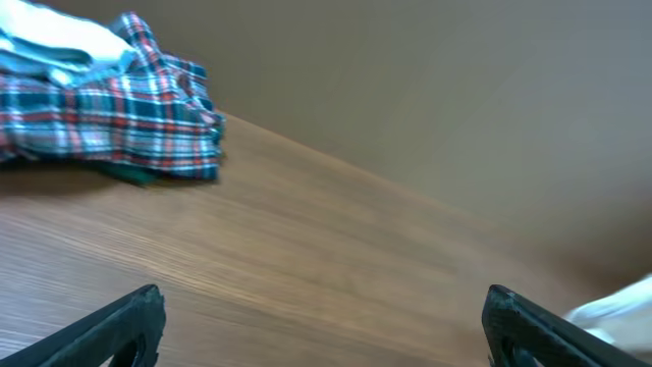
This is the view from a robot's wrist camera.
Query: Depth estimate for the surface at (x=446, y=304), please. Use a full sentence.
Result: In camera coordinates, the surface at (x=446, y=304) has a depth of 412 mm.
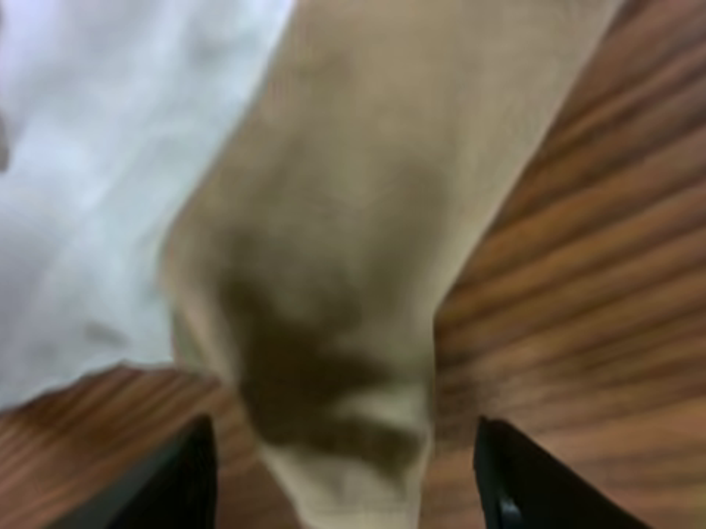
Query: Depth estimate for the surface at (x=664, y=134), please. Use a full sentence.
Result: In camera coordinates, the surface at (x=664, y=134) has a depth of 70 mm.
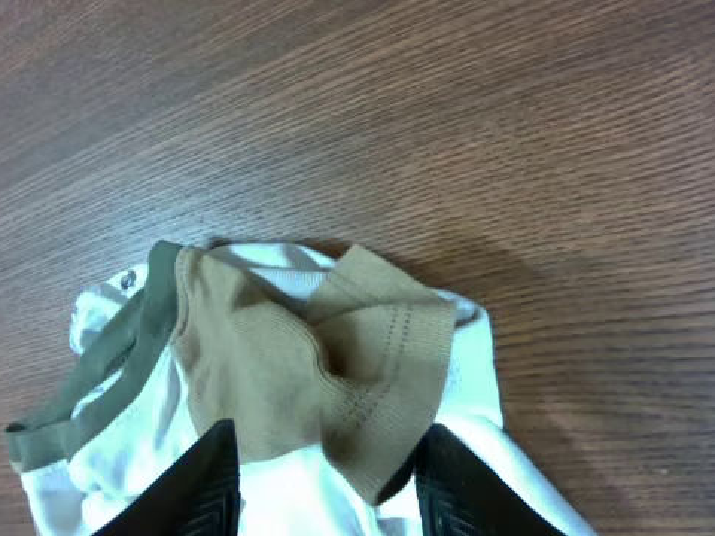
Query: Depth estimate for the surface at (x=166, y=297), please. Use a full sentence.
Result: In camera coordinates, the surface at (x=166, y=297) has a depth of 189 mm.
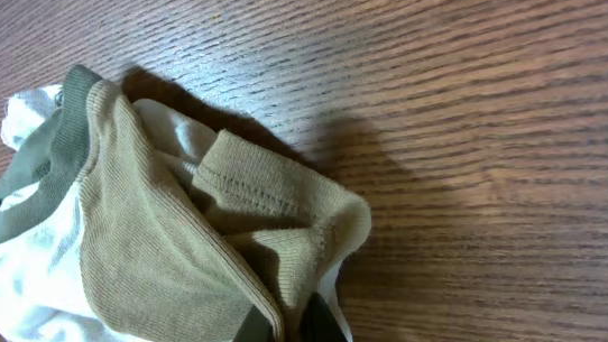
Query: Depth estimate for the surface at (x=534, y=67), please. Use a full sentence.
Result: In camera coordinates, the surface at (x=534, y=67) has a depth of 80 mm.
